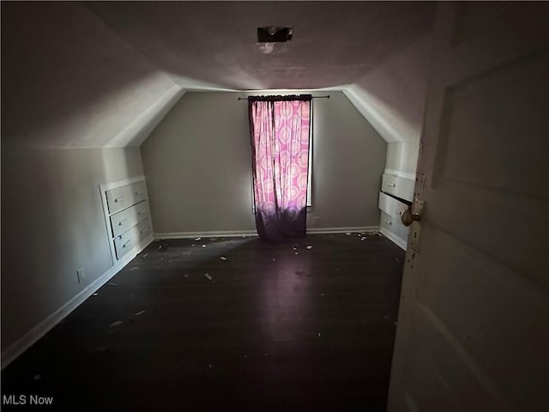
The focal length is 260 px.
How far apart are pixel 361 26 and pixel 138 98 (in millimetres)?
1919

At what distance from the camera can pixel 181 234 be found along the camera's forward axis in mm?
3854

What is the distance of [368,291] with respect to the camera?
7.76 feet

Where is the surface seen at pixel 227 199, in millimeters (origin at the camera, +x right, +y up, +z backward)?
(-685, 94, -3754)

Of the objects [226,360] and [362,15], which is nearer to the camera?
[362,15]

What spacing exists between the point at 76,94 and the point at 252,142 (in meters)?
2.05

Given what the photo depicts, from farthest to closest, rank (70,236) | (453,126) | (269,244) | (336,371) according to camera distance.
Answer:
(269,244)
(70,236)
(336,371)
(453,126)

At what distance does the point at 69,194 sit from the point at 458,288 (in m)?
2.72

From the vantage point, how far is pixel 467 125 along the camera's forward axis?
2.31 feet

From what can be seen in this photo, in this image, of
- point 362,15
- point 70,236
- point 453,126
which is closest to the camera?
point 453,126

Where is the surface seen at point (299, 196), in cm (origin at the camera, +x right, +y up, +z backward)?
(36, 14, -363)

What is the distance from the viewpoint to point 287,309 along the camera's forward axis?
2131 millimetres

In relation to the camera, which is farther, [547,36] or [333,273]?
[333,273]

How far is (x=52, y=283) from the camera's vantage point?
1.97 meters

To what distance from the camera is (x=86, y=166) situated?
2422 mm

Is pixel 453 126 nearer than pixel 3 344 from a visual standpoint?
Yes

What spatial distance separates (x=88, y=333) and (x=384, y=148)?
387cm

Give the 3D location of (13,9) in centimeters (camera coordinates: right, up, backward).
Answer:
(-100, 75, -98)

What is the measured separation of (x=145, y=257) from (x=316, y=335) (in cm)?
236

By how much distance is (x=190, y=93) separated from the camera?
3.38m

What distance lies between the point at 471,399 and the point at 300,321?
4.57ft

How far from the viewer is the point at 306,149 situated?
3.49 m

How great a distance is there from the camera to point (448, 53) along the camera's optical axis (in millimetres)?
772
